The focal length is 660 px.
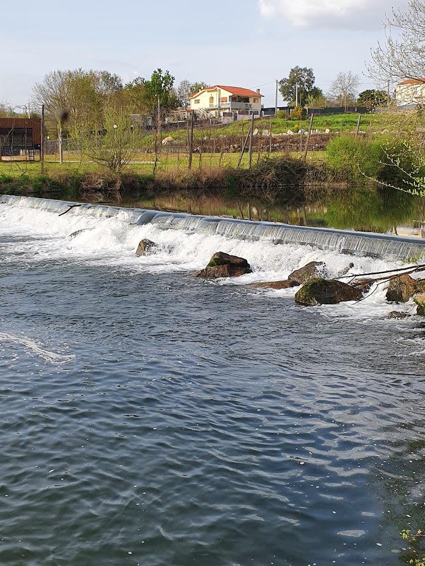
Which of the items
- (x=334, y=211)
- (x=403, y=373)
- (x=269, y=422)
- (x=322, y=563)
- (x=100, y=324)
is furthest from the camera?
(x=334, y=211)

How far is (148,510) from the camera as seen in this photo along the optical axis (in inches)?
235

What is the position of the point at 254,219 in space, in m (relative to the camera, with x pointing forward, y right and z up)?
(26.53, 1.65, 2.56)

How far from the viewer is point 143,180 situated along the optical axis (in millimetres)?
38528

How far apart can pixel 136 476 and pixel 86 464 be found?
57 cm

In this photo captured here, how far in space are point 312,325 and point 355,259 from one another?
4.44 m

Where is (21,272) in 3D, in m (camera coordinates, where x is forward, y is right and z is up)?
(16.88, -4.93, 0.28)

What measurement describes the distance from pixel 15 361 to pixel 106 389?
6.36ft

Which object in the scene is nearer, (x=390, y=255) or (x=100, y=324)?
(x=100, y=324)

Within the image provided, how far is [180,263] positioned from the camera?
18.9 metres

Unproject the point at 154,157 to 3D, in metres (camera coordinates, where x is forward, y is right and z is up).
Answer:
(48.11, -4.28, 9.23)

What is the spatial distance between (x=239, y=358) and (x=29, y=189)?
90.1 ft

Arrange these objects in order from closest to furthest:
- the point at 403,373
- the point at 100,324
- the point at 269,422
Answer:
the point at 269,422
the point at 403,373
the point at 100,324

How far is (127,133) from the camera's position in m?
36.5

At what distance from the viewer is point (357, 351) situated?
10676 millimetres

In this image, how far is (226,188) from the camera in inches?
1590

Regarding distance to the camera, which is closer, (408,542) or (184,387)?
(408,542)

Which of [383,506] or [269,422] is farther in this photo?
[269,422]

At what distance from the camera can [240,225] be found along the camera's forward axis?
19.8 m

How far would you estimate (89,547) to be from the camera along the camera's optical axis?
17.8ft

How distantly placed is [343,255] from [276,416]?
9.13 meters

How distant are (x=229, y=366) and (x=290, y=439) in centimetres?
258

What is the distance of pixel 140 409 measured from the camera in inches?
321
